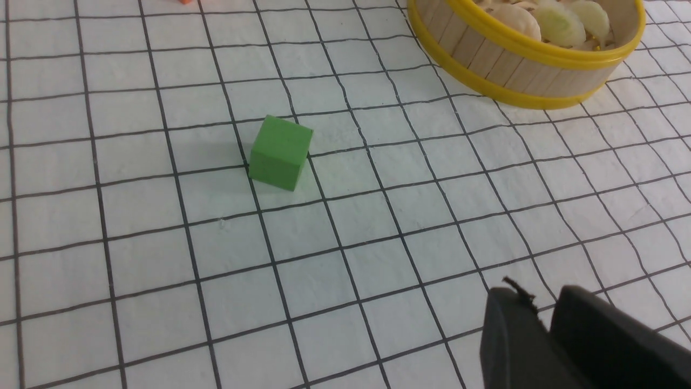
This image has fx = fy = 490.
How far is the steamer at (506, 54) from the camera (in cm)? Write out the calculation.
Actual size ≈ 17.7 cm
Edge pixels: (430, 54), (630, 54)
Apparent size = 630 - 430 = 200 px
Depth = focal length × actual size / apparent size = 490 × 17.7 / 200 = 43.4 cm
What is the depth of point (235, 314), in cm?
30.6
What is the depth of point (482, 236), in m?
0.39
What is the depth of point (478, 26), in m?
0.41
